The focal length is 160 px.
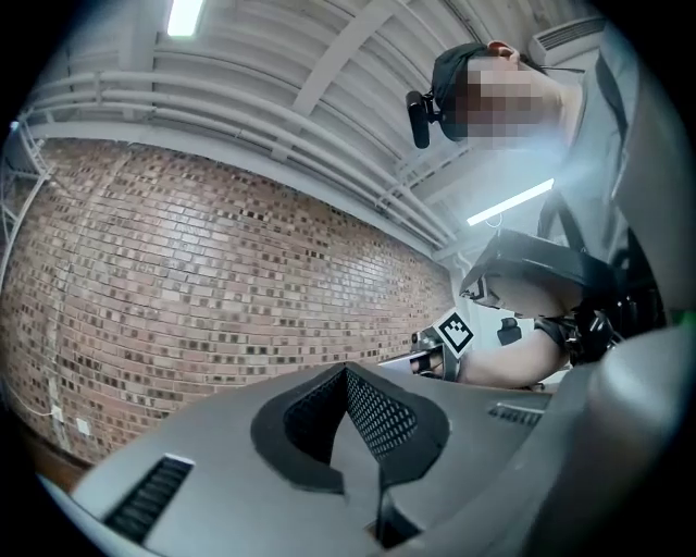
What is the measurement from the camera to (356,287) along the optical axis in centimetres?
147.4

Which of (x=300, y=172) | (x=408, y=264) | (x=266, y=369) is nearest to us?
(x=266, y=369)

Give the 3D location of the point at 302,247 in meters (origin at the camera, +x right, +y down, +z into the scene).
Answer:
(-0.370, -0.203, 1.275)

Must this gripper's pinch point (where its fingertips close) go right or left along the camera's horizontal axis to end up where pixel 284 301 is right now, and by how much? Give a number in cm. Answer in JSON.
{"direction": "left", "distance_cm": 43.8}

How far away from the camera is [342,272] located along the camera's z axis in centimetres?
143.3

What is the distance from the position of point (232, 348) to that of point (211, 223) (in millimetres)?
813

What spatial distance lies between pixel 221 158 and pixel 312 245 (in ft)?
3.754

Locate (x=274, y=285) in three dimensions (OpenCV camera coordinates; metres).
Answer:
(-0.497, 0.085, 1.036)

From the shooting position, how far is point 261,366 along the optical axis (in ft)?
2.654

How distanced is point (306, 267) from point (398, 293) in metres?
1.126

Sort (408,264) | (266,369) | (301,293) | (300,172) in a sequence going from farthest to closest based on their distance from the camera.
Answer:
(408,264) > (300,172) > (301,293) > (266,369)

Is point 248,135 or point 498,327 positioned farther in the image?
point 498,327

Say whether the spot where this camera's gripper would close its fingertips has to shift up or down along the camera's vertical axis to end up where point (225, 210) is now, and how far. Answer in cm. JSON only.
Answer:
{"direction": "up", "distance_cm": 50.1}

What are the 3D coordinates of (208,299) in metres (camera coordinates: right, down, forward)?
(-0.800, 0.153, 0.758)

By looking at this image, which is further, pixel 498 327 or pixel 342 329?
pixel 498 327

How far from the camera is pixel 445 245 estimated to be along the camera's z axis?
285.1 cm

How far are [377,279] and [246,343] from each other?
51.43 inches

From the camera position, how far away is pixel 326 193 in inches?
64.64

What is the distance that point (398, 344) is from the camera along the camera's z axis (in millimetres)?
1554

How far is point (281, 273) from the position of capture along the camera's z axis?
1.093 meters

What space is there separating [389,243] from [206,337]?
2.080m

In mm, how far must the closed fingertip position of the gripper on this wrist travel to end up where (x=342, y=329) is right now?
1185

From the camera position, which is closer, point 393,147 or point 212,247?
point 212,247

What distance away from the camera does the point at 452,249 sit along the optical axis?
2.734 m

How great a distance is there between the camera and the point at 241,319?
842 mm

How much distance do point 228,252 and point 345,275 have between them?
92.1 centimetres

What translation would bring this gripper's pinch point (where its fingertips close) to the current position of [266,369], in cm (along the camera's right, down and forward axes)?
(-48.8, 51.2, 71.0)
